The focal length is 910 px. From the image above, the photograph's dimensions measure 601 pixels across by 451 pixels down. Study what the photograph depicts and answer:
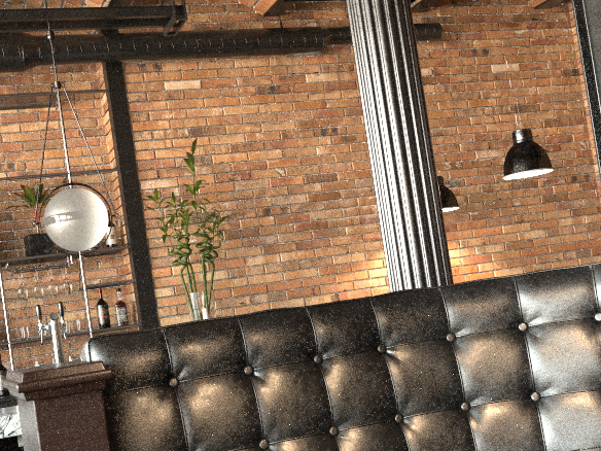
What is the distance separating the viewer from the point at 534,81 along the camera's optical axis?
8.05 meters

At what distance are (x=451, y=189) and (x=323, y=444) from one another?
224 inches

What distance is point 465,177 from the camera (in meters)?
7.69

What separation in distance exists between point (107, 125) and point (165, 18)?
1801mm

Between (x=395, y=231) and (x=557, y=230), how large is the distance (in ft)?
17.8

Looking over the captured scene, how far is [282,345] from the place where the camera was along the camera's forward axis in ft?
7.04

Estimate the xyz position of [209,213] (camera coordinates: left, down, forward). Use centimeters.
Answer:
(68, -9, 681)

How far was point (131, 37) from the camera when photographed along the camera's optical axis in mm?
6497

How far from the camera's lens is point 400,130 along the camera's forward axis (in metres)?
2.86

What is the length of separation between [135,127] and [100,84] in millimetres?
548

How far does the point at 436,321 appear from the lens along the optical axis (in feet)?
7.48

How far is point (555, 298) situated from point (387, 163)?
794mm

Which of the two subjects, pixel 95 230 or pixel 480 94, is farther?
pixel 480 94

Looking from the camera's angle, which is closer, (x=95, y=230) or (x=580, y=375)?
(x=580, y=375)

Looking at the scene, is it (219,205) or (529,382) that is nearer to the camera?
(529,382)

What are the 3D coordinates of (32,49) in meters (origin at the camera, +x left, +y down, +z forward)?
(1.82, -1.19, 6.20)

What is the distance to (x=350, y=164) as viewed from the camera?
23.9ft

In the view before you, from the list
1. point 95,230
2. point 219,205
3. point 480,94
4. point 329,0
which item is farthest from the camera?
point 480,94

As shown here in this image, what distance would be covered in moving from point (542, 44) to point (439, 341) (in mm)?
6399

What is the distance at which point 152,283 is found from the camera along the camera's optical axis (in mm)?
6548

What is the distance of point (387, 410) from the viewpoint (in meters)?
2.19

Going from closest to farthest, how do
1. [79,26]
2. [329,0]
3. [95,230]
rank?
[95,230], [79,26], [329,0]

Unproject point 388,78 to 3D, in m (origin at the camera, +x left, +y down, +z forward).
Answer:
(-0.27, -0.45, 2.87)
